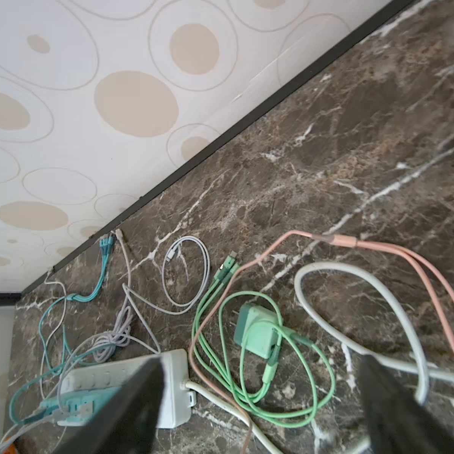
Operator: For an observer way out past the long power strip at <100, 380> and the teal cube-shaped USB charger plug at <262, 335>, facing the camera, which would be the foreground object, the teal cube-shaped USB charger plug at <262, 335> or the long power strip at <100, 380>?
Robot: the long power strip
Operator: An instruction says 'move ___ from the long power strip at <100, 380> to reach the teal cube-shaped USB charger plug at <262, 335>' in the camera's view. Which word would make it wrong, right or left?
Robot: left
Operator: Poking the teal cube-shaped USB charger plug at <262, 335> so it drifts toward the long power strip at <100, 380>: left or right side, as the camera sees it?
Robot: right
